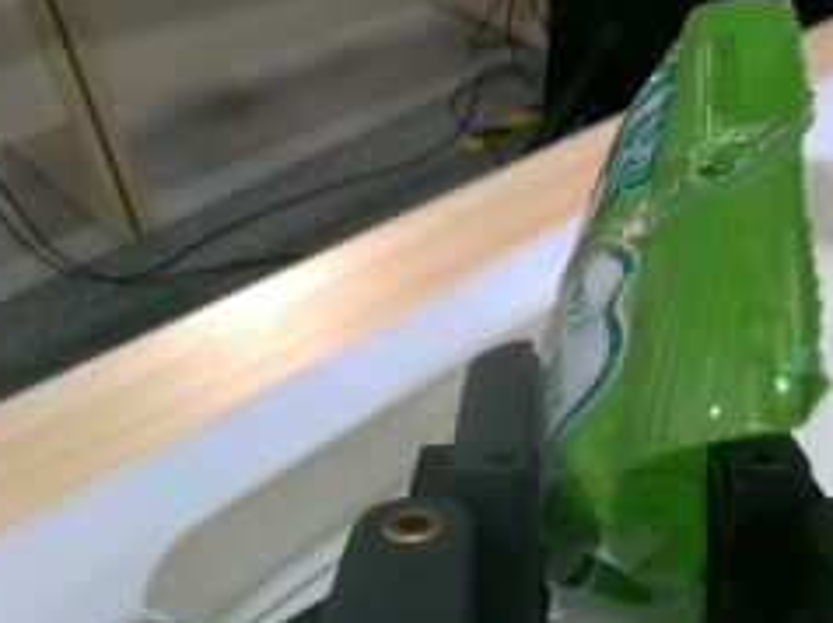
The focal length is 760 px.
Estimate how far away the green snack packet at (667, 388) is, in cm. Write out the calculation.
Physical size ≈ 3.1 cm
Edges: (548, 390), (824, 387)
Size in pixels = √((824 - 548)² + (390 - 387)²) = 276 px
Distance = focal length × physical size / size in pixels = 760 × 3.1 / 276 = 8.5 cm
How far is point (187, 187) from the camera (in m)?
1.503
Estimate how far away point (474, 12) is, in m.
2.044
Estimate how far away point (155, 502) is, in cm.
23.1
